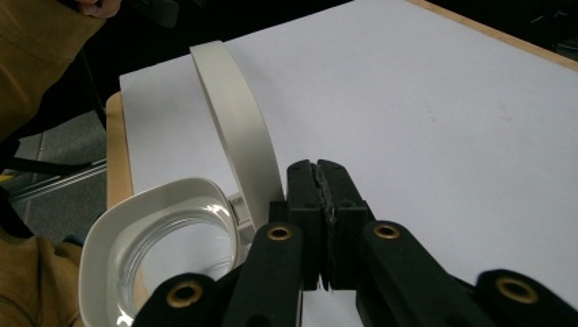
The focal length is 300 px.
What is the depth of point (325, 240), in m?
0.08
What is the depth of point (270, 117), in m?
0.35
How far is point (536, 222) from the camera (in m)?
0.23
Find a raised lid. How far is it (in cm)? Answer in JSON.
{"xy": [235, 130], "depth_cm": 9.0}
